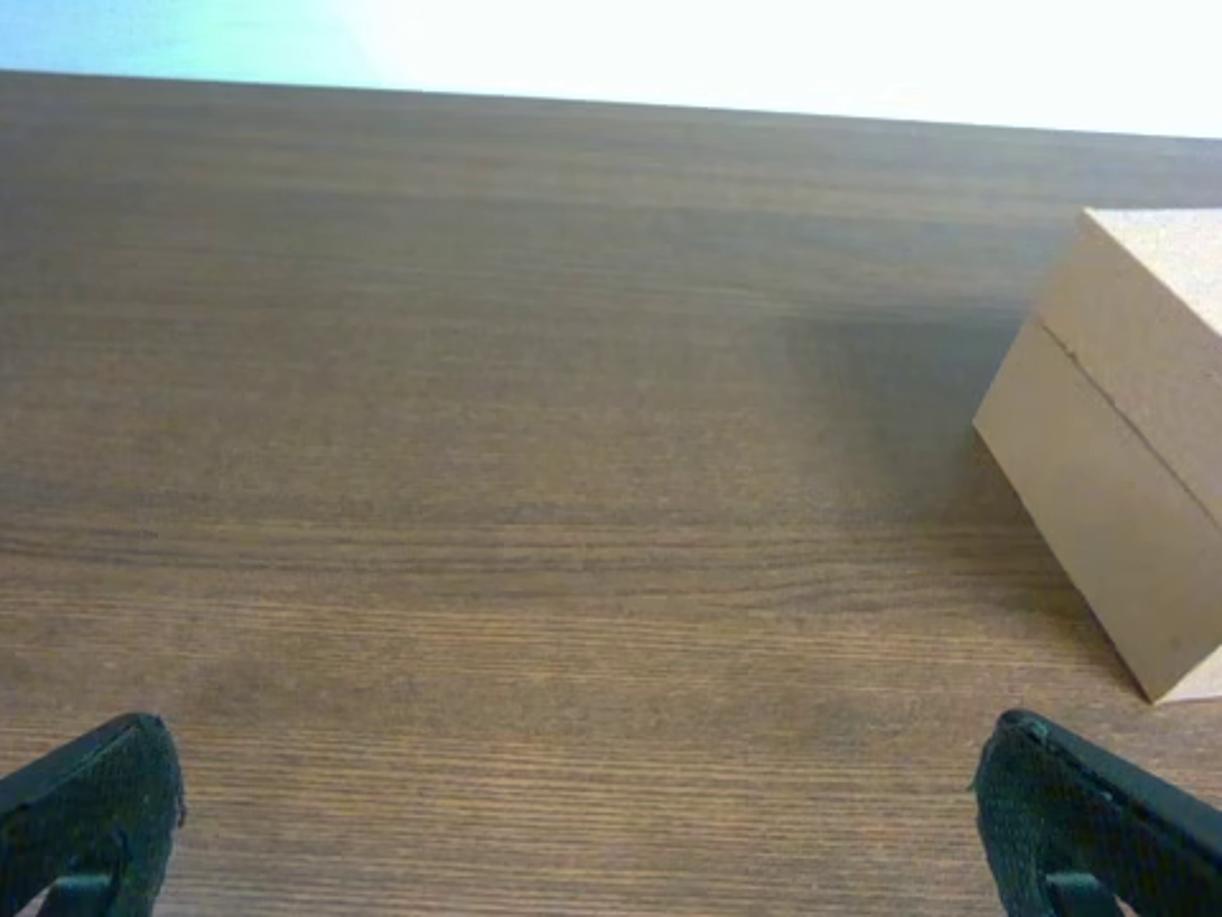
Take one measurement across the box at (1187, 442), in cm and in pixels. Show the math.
True span ≈ 16.1 cm
Opposite edges: (1187, 212), (1187, 696)
Span in pixels = 696 - 212 = 484 px
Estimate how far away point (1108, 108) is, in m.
0.574
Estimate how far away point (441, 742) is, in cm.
24.0
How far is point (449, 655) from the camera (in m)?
0.260
